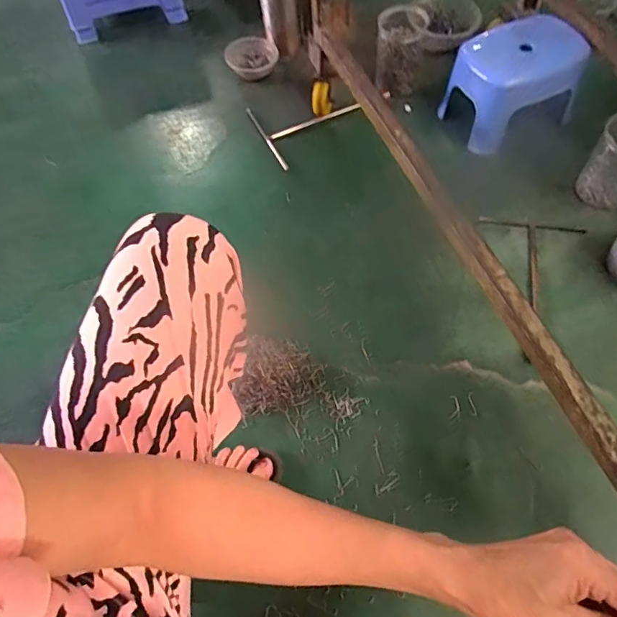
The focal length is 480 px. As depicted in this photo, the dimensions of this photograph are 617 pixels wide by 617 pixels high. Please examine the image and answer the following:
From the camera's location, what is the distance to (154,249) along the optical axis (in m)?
0.424

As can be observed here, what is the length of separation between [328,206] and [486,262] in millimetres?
388

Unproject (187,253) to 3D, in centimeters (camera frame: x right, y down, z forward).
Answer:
(-10.5, -4.7, 43.1)

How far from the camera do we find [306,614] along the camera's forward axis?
58.6 centimetres

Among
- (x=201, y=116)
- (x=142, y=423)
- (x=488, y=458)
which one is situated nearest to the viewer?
(x=142, y=423)

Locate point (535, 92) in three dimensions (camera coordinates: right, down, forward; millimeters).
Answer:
(428, -404, 903)

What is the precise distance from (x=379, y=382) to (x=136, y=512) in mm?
497

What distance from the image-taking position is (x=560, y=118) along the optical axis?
98.8cm

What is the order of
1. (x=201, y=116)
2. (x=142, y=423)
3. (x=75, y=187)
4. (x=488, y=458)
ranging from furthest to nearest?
1. (x=201, y=116)
2. (x=75, y=187)
3. (x=488, y=458)
4. (x=142, y=423)

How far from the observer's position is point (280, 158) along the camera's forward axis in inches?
39.45

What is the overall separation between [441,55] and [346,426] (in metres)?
0.917

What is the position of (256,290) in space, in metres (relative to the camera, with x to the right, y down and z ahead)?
(-0.092, -0.031, 0.872)

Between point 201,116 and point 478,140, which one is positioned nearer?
point 478,140

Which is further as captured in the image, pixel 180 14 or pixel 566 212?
pixel 180 14

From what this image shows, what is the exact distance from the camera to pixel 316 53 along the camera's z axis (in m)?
0.997

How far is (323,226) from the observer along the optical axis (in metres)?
0.930

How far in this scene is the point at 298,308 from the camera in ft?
2.771

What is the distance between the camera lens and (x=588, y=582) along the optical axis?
10.05 inches

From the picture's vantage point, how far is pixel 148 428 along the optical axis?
417 millimetres

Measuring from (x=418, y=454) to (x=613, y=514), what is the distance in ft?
0.885

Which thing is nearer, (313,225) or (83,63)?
(313,225)

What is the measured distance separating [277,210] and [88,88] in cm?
61.7

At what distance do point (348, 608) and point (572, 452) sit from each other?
37.8 centimetres
